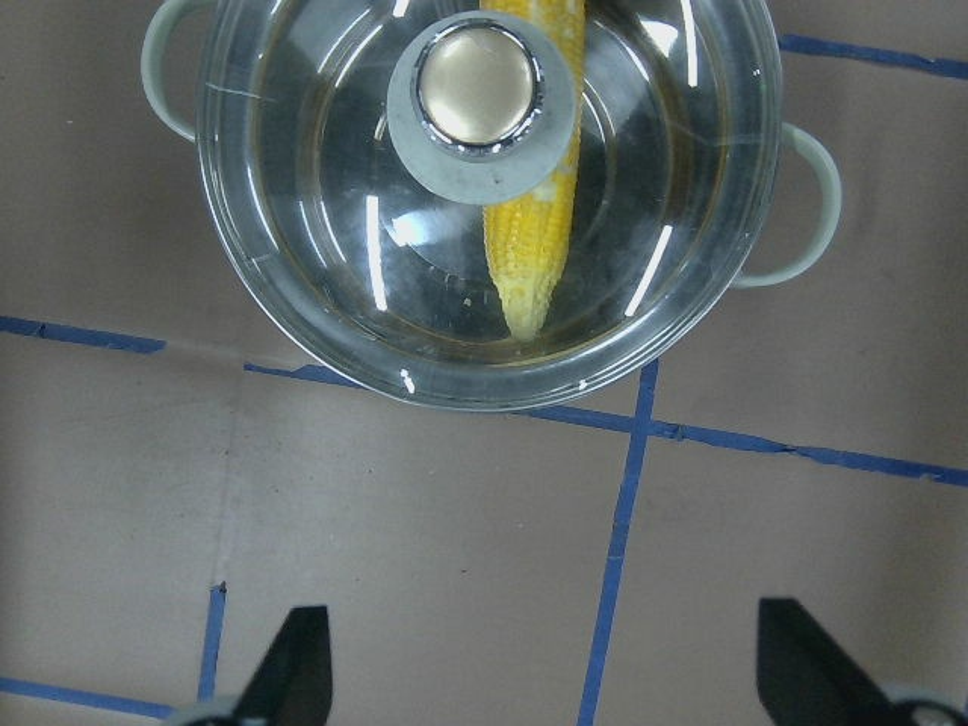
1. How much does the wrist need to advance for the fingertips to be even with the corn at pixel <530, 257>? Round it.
That'd be 19 cm.
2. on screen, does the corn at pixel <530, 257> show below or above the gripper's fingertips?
The corn at pixel <530, 257> appears above the gripper's fingertips in the photo.
